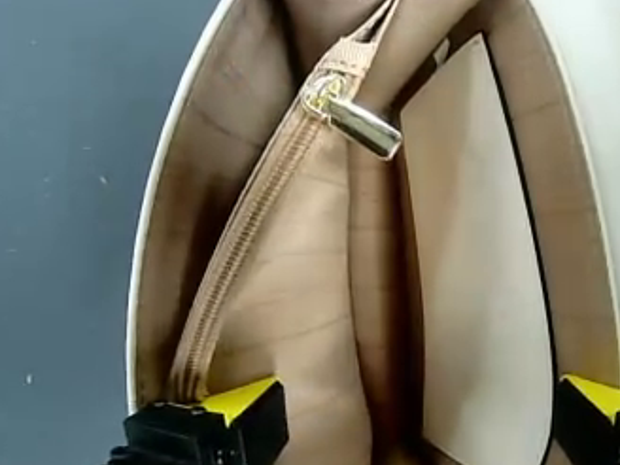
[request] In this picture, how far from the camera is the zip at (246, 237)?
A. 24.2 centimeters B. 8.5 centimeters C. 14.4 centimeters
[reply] B.
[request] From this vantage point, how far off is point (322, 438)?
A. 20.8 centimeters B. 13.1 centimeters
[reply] B.
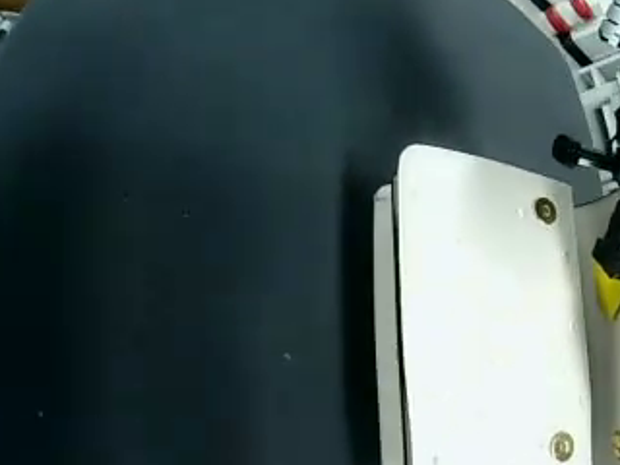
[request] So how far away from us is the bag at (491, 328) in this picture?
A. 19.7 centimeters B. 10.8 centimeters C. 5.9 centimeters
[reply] A.
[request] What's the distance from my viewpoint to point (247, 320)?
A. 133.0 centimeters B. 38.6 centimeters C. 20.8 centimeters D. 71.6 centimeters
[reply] C.
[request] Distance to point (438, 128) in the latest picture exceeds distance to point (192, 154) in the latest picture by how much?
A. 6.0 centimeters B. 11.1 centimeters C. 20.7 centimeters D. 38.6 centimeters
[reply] B.
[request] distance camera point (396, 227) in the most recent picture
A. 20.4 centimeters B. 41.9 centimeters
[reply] A.
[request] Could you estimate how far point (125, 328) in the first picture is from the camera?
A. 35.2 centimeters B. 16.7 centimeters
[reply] B.
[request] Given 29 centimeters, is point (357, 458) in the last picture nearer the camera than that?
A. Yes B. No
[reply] A.
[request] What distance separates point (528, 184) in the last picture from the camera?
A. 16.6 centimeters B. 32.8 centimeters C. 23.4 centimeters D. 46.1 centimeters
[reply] C.
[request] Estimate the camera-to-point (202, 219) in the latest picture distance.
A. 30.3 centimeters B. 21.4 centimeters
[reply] B.
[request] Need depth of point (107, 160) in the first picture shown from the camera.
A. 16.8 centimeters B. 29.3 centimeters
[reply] A.
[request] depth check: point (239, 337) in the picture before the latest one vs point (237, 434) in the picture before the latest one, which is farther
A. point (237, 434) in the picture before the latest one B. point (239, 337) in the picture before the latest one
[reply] B.
